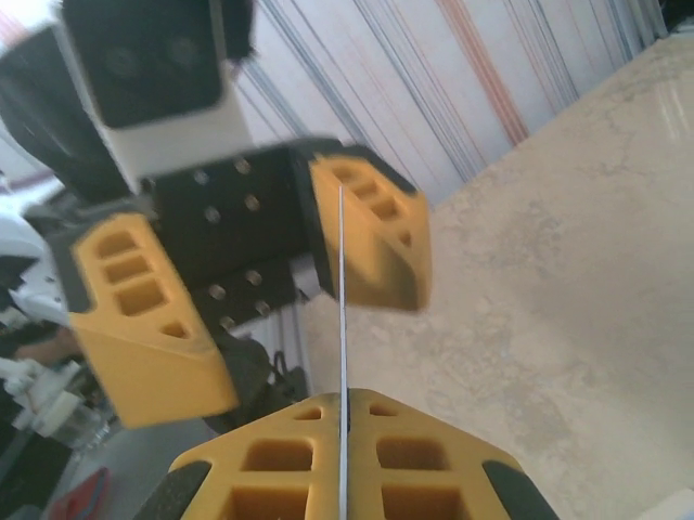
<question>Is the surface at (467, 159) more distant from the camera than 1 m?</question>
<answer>No.</answer>
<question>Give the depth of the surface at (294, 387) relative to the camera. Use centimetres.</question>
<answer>54.6 cm.</answer>
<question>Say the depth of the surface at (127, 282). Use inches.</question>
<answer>4.2 in.</answer>
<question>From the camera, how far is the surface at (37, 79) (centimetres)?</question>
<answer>18.3 cm.</answer>
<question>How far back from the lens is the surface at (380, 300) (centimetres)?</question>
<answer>14.0 cm.</answer>
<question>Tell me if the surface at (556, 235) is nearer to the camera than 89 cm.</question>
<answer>Yes.</answer>
